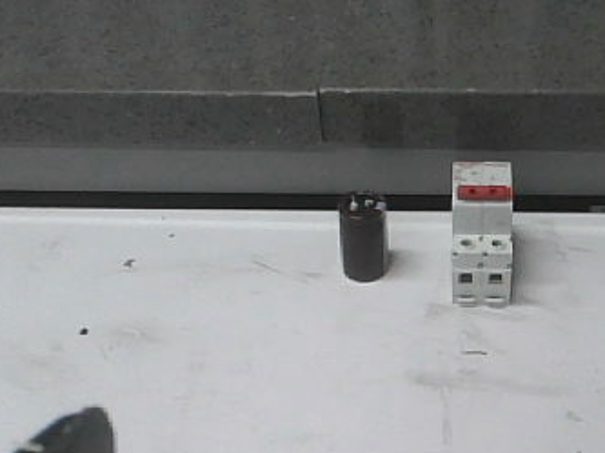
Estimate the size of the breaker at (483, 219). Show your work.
True span ≈ 8.5 cm
Edges: (483, 162), (483, 302)
Apparent span = 302 − 162 = 140 px
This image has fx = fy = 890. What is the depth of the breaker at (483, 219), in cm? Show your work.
Distance from the camera = focal length × true span ÷ apparent span = 890 × 8.5 ÷ 140 = 54.0 cm
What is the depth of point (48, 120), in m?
0.592
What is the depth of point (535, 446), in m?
0.460
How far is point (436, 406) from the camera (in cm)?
48.4
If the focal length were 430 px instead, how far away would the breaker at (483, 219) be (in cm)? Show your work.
Distance from the camera = focal length × true span ÷ apparent span = 430 × 8.5 ÷ 140 = 26.1 cm
